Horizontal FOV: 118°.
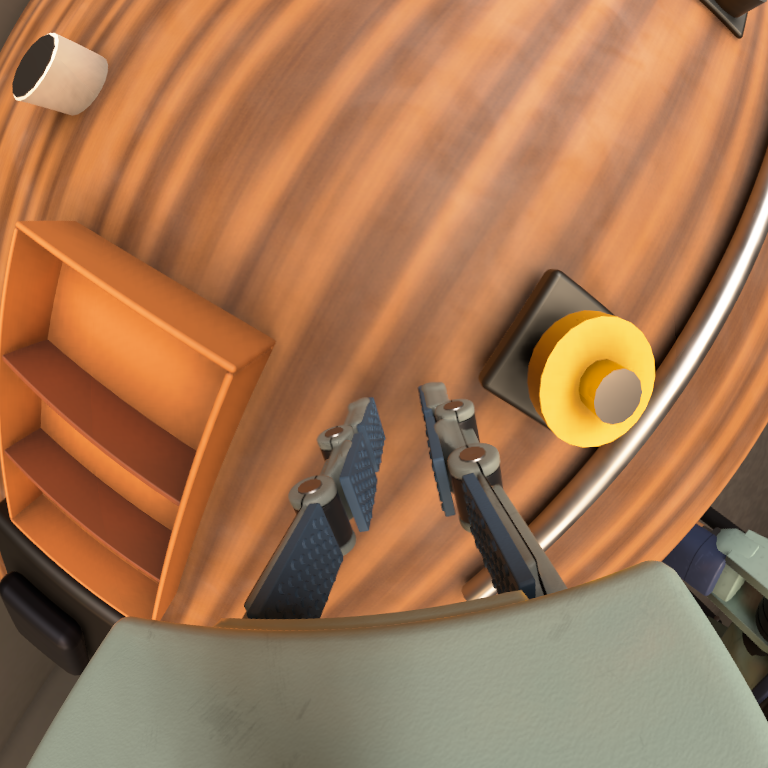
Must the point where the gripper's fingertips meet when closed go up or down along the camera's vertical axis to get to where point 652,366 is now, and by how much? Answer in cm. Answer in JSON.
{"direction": "up", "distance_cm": 2.9}

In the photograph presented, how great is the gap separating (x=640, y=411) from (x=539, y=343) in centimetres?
5.6

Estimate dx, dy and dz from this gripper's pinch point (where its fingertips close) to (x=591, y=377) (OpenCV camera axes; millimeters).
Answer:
(70, -24, -44)

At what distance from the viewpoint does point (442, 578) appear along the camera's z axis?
0.25 m

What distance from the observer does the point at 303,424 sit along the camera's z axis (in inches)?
8.44

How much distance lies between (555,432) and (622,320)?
5.3 centimetres

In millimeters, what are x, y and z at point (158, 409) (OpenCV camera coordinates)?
(-147, 17, 212)

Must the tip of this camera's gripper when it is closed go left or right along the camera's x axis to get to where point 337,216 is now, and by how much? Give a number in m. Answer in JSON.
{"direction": "left", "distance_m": 0.031}

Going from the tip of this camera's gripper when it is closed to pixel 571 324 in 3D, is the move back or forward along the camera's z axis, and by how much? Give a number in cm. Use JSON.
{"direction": "back", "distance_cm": 3.9}

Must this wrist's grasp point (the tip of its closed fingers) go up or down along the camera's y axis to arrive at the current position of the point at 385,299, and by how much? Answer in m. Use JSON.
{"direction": "up", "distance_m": 0.065}

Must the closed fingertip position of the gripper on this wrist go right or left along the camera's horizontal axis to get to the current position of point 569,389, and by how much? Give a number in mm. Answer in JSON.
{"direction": "right", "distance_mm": 65}

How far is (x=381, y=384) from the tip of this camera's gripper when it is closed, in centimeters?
4.2

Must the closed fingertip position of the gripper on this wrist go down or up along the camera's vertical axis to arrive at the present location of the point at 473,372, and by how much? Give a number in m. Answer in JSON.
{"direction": "up", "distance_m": 0.027}

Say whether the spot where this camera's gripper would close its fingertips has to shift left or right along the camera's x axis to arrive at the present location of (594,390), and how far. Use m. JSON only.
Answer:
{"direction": "right", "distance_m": 0.068}

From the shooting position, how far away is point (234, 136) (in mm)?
163

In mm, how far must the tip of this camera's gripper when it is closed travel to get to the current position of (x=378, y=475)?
65

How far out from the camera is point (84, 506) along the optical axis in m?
0.21

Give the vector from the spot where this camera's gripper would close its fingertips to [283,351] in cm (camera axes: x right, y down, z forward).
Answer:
(-6.3, -3.9, 3.2)

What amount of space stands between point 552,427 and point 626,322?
0.171ft

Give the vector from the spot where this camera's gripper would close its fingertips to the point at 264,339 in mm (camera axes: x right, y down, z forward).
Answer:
(-71, -45, 21)
